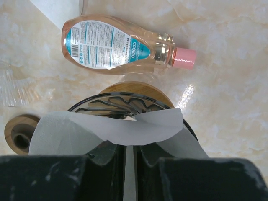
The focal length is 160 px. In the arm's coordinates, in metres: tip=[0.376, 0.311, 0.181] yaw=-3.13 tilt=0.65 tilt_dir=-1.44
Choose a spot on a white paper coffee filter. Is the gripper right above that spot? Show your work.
White paper coffee filter: pixel (125, 130)
Where the gripper would land: (139, 92)
Offset right in the picture ~ 0.002 m
Offset up in the picture ~ 0.014 m (measured in the arm's xy plane; from this camera angle, the point appears below the landing spot)
Picture right, in the arm's axes = (cos(yaw), sin(yaw)) = (cos(-3.13), sin(-3.13)) = (-1.000, -0.012)
Picture up, in the arm's axes = (-sin(yaw), cos(yaw)) = (0.012, -1.000)
Move = offset right * picture right + offset up * picture up = 0.002 * (-1.000, -0.012) + 0.014 * (0.012, -1.000) = (-0.002, -0.014) m
Target = tip + move = (0.376, 0.311) + (-0.002, -0.014) = (0.374, 0.297) m
Length of the move = sqrt((-0.002)**2 + (-0.014)**2) = 0.014 m
Lined up (within 0.02 m)? 0.014 < 0.02, so yes
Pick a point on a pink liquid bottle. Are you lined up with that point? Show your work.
Pink liquid bottle: pixel (113, 44)
Where the gripper would land: (139, 92)
Offset right in the picture ~ -0.036 m
Offset up in the picture ~ 0.080 m
Picture right, in the arm's axes = (cos(yaw), sin(yaw)) = (cos(-3.13), sin(-3.13)) = (-1.000, -0.012)
Picture up, in the arm's axes = (-sin(yaw), cos(yaw)) = (0.012, -1.000)
Move = offset right * picture right + offset up * picture up = -0.036 * (-1.000, -0.012) + 0.080 * (0.012, -1.000) = (0.037, -0.080) m
Target = tip + move = (0.376, 0.311) + (0.037, -0.080) = (0.413, 0.231) m
Length of the move = sqrt(0.037**2 + (-0.080)**2) = 0.088 m
Lined up (within 0.02 m)? 0.088 >= 0.02, so no
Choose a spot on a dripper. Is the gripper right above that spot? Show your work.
Dripper: pixel (121, 102)
Where the gripper would land: (139, 92)
Offset right in the picture ~ -0.002 m
Offset up in the picture ~ 0.029 m (measured in the arm's xy plane; from this camera angle, the point appears below the landing spot)
Picture right, in the arm's axes = (cos(yaw), sin(yaw)) = (cos(-3.13), sin(-3.13)) = (-1.000, -0.012)
Picture up, in the arm's axes = (-sin(yaw), cos(yaw)) = (0.012, -1.000)
Move = offset right * picture right + offset up * picture up = -0.002 * (-1.000, -0.012) + 0.029 * (0.012, -1.000) = (0.002, -0.029) m
Target = tip + move = (0.376, 0.311) + (0.002, -0.029) = (0.378, 0.282) m
Length of the move = sqrt(0.002**2 + (-0.029)**2) = 0.029 m
Lined up (within 0.02 m)? 0.029 >= 0.02, so no
